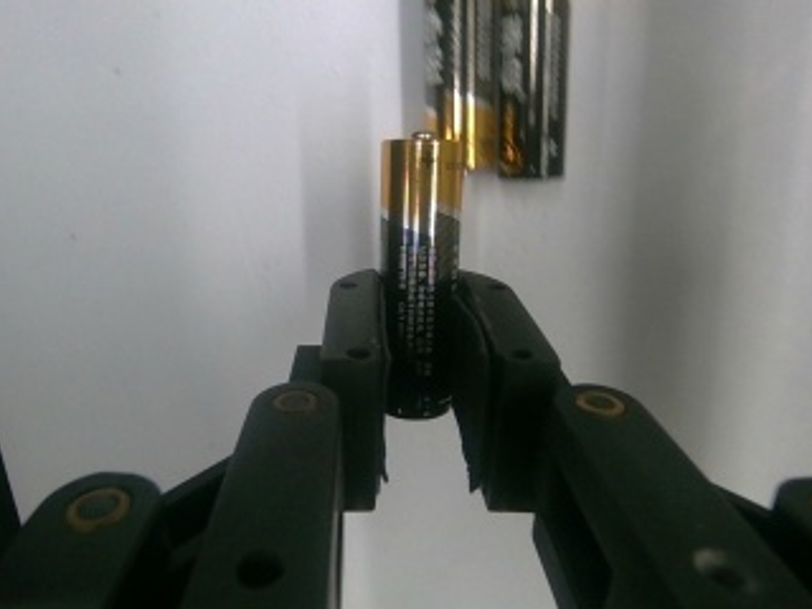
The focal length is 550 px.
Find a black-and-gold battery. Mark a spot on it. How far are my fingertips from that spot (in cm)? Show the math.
Where the fingertips would meet: at (415, 336), depth ≈ 11.2 cm
Black-and-gold battery: at (473, 128), depth ≈ 11.1 cm
Forward = object depth - fingertip depth = 11.1 - 11.2 = -0.1 cm
Right of the fingertips ≈ 1.2 cm
Down from the fingertips ≈ -4.2 cm
Distance = √(forward² + right² + down²) = √((-0.1)² + 1.2² + (-4.2)²) = 4.4 cm
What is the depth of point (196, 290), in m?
0.129
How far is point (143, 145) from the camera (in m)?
0.120
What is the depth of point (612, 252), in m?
0.132
